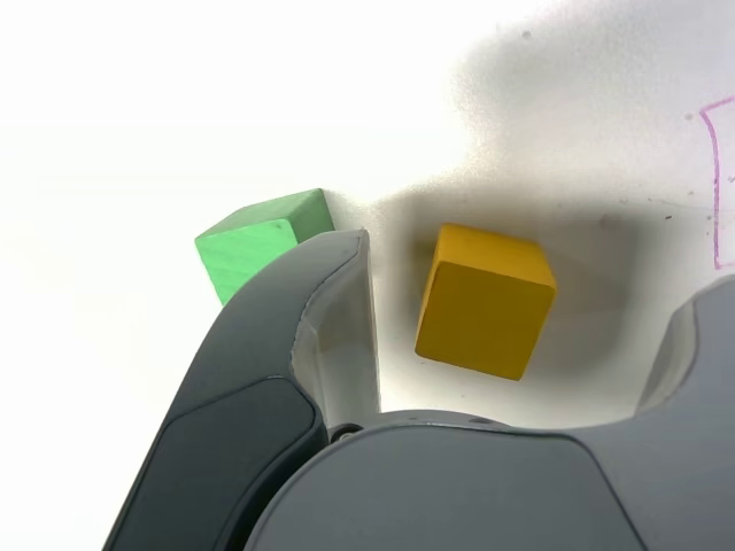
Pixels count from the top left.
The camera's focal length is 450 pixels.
Q: What margin of depth does the green cube at pixel (x=260, y=243) have over the point at (x=214, y=366) (centimetres)? Reply in plain English.
A: Along the optical axis, the green cube at pixel (x=260, y=243) is offset behind the point at (x=214, y=366) by 8.1 centimeters.
Q: What margin of depth does the point at (x=285, y=79) have over the point at (x=247, y=472) (centimetres)? Reply in plain English.
A: Along the optical axis, the point at (x=285, y=79) is offset behind the point at (x=247, y=472) by 11.1 centimeters.
Q: What margin of depth does the point at (x=441, y=167) have over the point at (x=225, y=515) (centimetres)? Reply in plain English.
A: Along the optical axis, the point at (x=441, y=167) is offset behind the point at (x=225, y=515) by 11.9 centimeters.
Q: What margin of depth does the point at (x=194, y=312) have over the point at (x=593, y=331) (centimetres)? Reply in plain English.
A: Along the optical axis, the point at (x=194, y=312) is offset behind the point at (x=593, y=331) by 3.7 centimeters.
Q: How far away does the yellow cube at pixel (x=485, y=302) sit from the point where this was shot (centimetres)? Reply in plain English.
A: The estimated depth of the yellow cube at pixel (x=485, y=302) from the camera is 15.2 centimeters.
Q: Calculate the distance from the yellow cube at pixel (x=485, y=302) to the point at (x=593, y=331). In centimetres, please. Reply in plain English.
A: In the real scene, the yellow cube at pixel (x=485, y=302) and the point at (x=593, y=331) are separated by 7.3 centimeters, point to point.
Q: Estimate the real-world distance between the point at (x=194, y=312) and the green cube at pixel (x=260, y=243). In centimetres, please. Reply in plain English.
A: The Euclidean distance from the point at (x=194, y=312) to the green cube at pixel (x=260, y=243) measures 9.2 centimeters.
